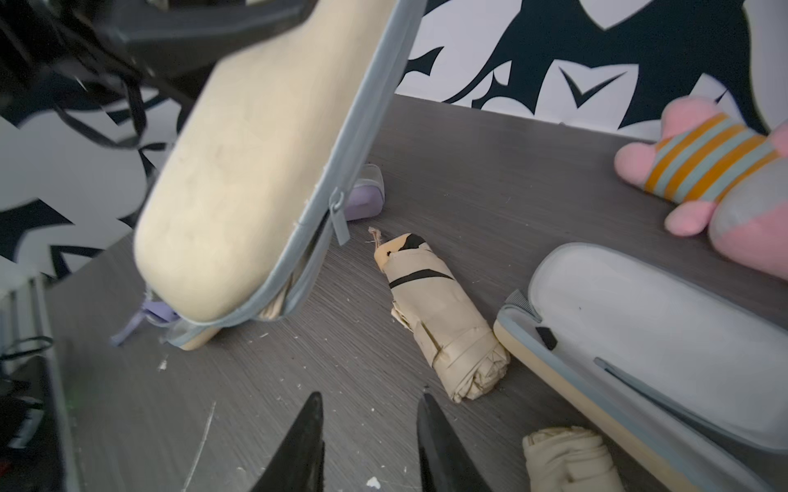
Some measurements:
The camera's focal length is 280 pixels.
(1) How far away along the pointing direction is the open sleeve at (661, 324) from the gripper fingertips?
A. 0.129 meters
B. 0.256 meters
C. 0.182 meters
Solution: A. 0.129 meters
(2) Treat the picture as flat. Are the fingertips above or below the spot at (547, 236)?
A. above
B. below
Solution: B. below
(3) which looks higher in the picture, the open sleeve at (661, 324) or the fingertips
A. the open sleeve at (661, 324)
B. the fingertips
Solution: A. the open sleeve at (661, 324)
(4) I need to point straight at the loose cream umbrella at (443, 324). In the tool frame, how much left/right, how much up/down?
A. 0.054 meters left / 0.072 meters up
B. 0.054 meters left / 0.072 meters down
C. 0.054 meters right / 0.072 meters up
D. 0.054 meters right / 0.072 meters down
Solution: D. 0.054 meters right / 0.072 meters down
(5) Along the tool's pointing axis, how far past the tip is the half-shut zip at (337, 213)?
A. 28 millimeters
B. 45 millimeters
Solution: B. 45 millimeters
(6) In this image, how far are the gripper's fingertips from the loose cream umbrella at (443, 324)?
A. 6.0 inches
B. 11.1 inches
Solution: A. 6.0 inches
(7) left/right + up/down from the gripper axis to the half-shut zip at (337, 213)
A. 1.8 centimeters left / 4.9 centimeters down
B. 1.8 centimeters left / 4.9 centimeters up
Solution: B. 1.8 centimeters left / 4.9 centimeters up
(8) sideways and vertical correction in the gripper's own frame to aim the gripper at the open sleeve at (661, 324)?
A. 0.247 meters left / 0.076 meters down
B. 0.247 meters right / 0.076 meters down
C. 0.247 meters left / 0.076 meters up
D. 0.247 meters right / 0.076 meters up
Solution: B. 0.247 meters right / 0.076 meters down
